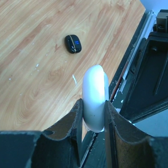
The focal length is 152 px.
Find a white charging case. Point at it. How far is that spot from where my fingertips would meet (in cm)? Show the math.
Where the fingertips would meet: pixel (94, 103), depth ≈ 14.9 cm
White charging case: pixel (95, 94), depth ≈ 13.7 cm
Ahead = object depth - fingertip depth = 13.7 - 14.9 = -1.2 cm
Right of the fingertips ≈ 0.1 cm
Down from the fingertips ≈ -0.9 cm
Straight-line distance = √(ahead² + right² + down²) = √((-1.2)² + 0.1² + (-0.9)²) = 1.5 cm
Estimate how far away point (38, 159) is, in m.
0.037
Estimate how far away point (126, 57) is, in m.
0.584
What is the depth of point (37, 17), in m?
0.389
